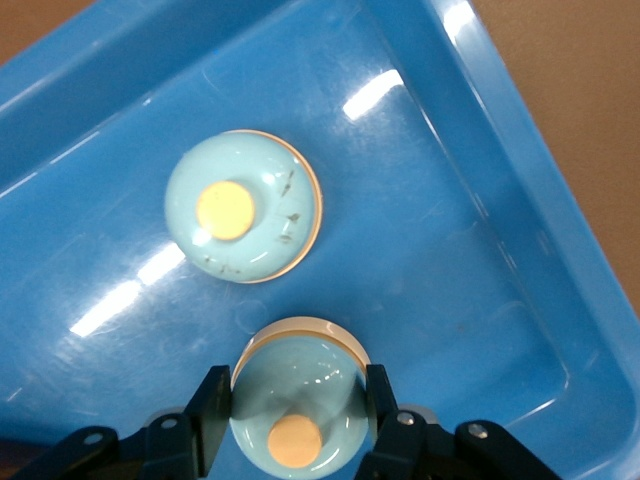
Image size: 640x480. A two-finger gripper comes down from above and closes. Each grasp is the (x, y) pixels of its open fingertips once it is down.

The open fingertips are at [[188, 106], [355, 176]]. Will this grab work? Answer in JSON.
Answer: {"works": false, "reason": "slips"}

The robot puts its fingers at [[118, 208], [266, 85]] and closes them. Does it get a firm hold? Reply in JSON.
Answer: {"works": false, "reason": "slips"}

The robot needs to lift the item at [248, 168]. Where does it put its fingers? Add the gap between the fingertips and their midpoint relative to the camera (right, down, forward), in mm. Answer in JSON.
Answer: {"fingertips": [[242, 108], [256, 302]], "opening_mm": 81, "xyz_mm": [-30, -14, 162]}

